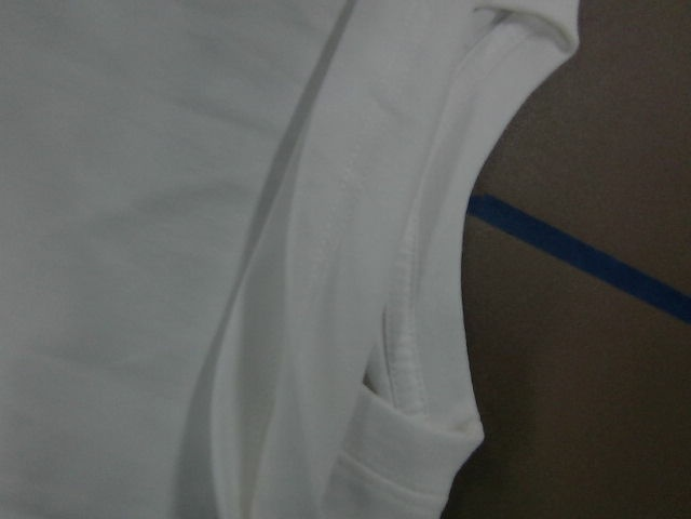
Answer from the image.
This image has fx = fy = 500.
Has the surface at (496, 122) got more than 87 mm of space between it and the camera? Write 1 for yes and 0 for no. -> 1
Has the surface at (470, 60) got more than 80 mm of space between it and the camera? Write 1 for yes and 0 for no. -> 1
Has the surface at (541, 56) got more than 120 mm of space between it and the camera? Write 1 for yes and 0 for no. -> 1
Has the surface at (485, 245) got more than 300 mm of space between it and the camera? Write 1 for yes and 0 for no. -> 0
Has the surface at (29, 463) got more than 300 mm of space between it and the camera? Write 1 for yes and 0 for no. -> 0
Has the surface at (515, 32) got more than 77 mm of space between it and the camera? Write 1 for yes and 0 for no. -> 1
